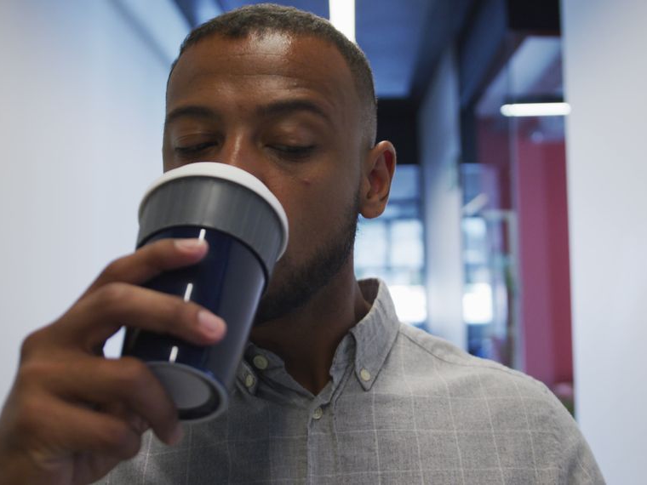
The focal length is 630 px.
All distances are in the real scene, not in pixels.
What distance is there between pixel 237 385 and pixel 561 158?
13.8 feet

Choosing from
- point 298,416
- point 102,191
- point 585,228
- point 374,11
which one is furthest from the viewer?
point 374,11

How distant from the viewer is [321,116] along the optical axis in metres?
0.84

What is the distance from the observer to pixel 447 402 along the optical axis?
873 millimetres

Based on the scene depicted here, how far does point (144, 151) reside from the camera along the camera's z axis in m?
3.67

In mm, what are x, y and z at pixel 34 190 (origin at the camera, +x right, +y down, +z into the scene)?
(-1007, -183, 2252)

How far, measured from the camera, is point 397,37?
5214 mm

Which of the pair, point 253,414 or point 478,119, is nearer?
point 253,414

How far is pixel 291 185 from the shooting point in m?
0.78

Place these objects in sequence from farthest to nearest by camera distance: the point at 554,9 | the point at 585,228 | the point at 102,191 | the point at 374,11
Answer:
the point at 374,11 > the point at 554,9 > the point at 102,191 > the point at 585,228

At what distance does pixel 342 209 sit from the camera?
846 millimetres

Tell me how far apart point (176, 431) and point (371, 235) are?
30.6 ft

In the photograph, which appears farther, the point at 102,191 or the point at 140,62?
the point at 140,62

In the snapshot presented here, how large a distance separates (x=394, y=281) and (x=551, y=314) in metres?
5.01

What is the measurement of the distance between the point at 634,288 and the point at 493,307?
11.2ft

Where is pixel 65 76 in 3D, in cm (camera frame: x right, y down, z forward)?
(-100, -65, 250)

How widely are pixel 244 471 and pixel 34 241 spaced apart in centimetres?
175

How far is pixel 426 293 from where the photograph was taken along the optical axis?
29.2ft

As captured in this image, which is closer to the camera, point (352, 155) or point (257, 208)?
point (257, 208)

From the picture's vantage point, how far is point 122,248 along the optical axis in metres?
3.29

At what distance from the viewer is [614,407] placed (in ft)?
6.00

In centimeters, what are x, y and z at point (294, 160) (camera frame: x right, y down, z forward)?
(-4, -10, 80)

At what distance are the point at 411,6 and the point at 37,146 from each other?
124 inches
